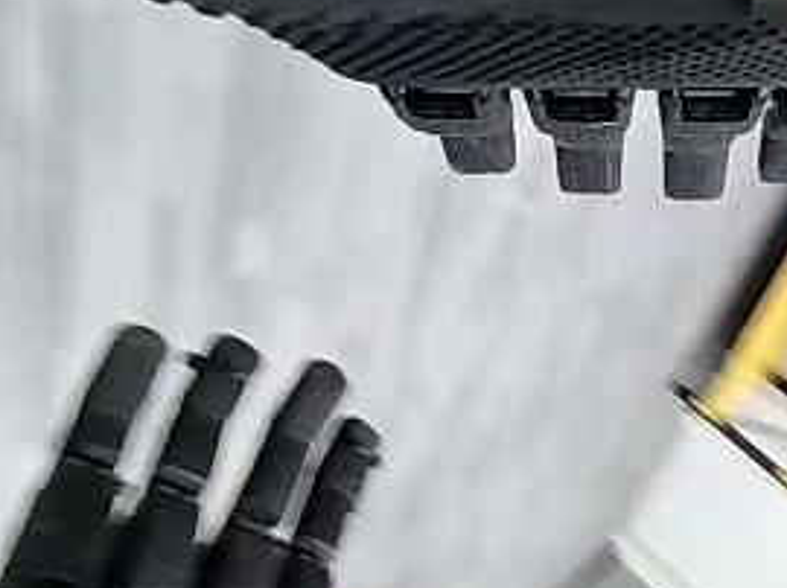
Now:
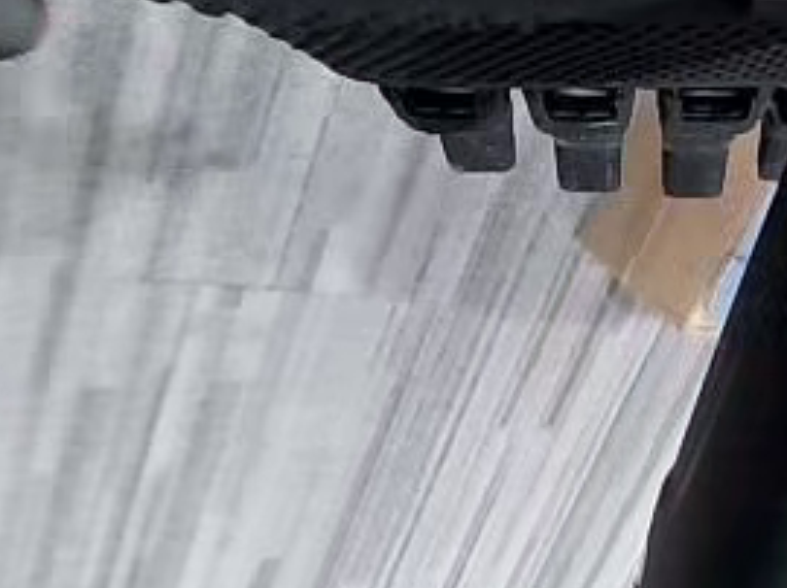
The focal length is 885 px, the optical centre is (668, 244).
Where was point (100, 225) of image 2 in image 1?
out of view
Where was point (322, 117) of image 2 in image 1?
out of view
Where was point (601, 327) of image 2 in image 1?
out of view
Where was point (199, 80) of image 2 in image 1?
out of view
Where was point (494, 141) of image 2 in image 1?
on the gripper
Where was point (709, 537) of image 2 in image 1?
on the gripper
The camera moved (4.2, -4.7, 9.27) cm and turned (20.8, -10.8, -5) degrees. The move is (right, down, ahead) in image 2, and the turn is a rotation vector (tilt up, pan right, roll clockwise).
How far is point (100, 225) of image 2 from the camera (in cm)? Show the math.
Match in image 1: out of view, so can't triangulate
Depth by eye ≈ 61.8 cm
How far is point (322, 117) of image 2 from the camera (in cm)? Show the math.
Match in image 1: out of view, so can't triangulate
Depth by eye ≈ 67.1 cm
